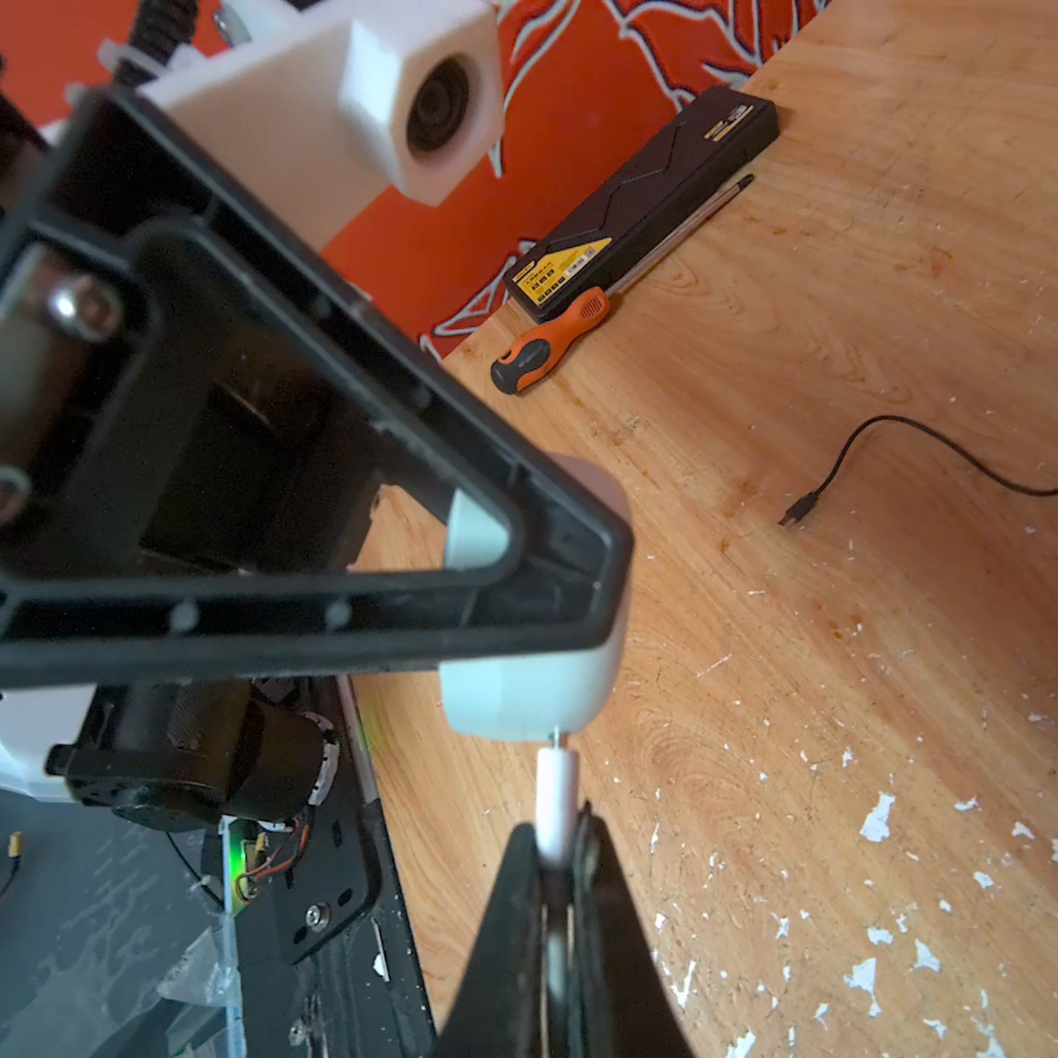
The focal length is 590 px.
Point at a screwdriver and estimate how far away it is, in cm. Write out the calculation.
Pixel: (534, 354)
Edge pixels: (496, 387), (752, 173)
Apparent size = sqrt((752 - 496)^2 + (387 - 173)^2) = 334 px
Real size: about 26.7 cm
Depth = focal length * real size / apparent size = 590 * 26.7 / 334 = 47.2 cm
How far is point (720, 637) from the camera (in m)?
0.32
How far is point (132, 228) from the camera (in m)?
0.07
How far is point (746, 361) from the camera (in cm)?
40.1
